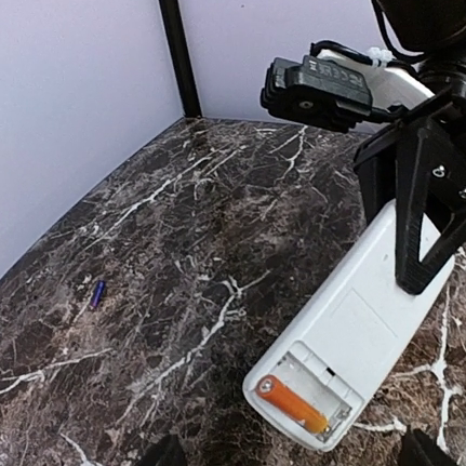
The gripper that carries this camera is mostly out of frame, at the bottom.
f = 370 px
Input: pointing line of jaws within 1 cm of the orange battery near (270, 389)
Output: No.
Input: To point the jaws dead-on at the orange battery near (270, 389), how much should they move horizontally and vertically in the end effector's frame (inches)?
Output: left by 0.3, then down by 0.9
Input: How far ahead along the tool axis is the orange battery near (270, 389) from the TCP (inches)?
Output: 1.9
